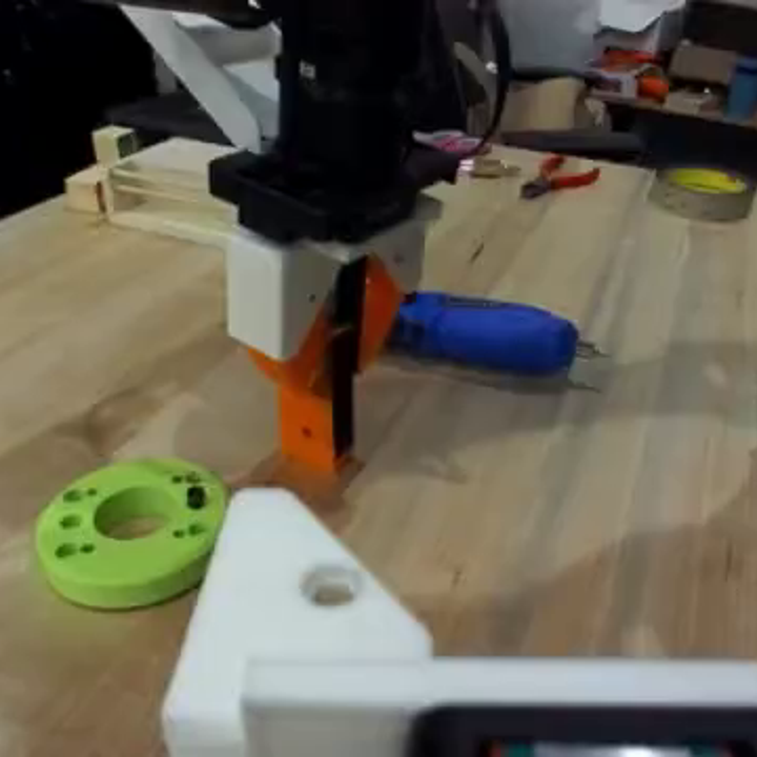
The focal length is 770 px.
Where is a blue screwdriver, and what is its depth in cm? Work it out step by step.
Pixel: (490, 335)
Endpoints: (489, 370), (499, 301)
Size in the image = √((499 - 489)² + (370 - 301)²) = 70 px
Physical size ≈ 4.6 cm
Depth = focal length · physical size / size in the image = 770 · 4.6 / 70 = 50.6 cm
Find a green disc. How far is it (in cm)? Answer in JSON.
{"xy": [127, 526], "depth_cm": 38.3}
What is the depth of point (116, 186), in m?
0.701
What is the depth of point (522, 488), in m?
0.428
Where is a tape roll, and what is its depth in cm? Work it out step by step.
Pixel: (701, 192)
Endpoints: (651, 185), (751, 202)
Size in the image = √((751 - 651)² + (202 - 185)²) = 101 px
Physical size ≈ 10.3 cm
Depth = focal length · physical size / size in the image = 770 · 10.3 / 101 = 78.5 cm
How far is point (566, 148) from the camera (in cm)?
118.5
